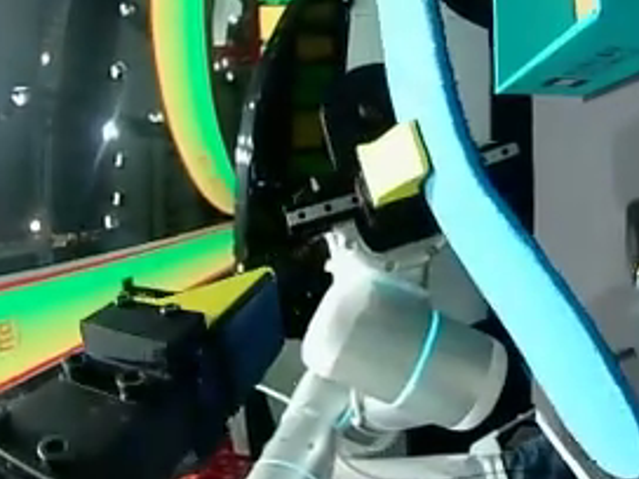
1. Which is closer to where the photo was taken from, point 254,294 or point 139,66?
point 254,294
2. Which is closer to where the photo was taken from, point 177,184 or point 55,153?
point 55,153
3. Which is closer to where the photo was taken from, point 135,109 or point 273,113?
point 273,113
